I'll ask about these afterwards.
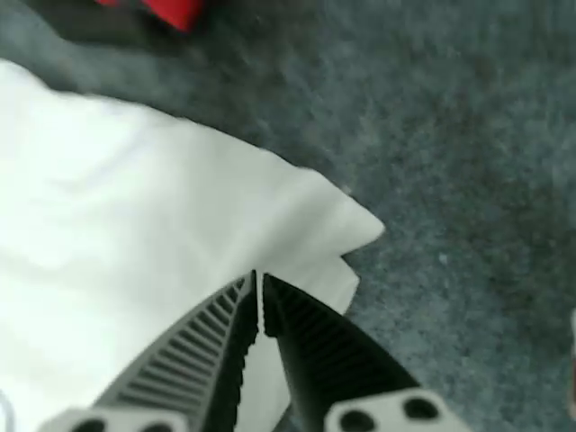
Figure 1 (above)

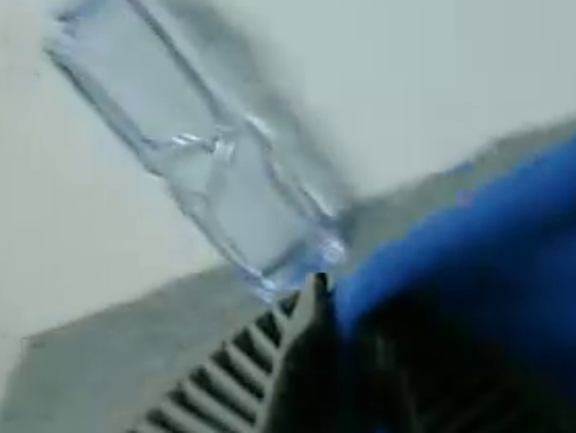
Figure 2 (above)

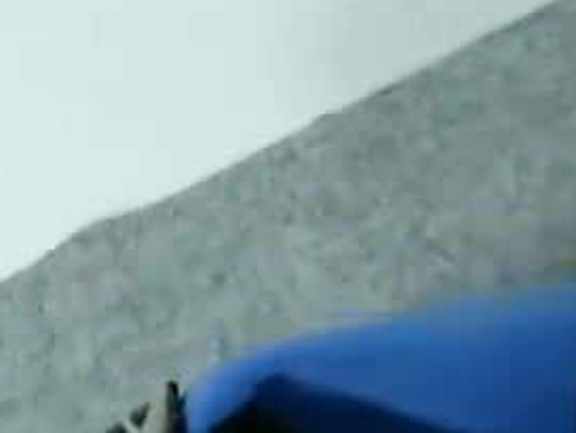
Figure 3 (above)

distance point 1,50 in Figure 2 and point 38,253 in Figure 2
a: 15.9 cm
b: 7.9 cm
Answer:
a
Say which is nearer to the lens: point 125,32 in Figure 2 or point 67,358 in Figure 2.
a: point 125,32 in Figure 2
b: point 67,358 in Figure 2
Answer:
a
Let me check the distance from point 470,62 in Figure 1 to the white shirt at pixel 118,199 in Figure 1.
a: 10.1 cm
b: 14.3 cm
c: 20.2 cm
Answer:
b
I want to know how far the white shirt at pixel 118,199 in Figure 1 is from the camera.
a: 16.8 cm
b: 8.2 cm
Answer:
a
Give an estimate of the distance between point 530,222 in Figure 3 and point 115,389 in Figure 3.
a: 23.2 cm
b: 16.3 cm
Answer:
b
